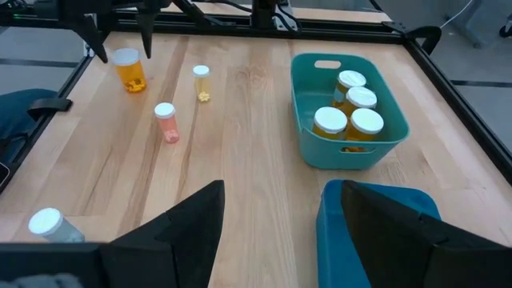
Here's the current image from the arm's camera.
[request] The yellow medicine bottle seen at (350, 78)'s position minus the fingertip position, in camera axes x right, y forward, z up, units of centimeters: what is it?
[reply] (14.3, 31.4, 12.8)
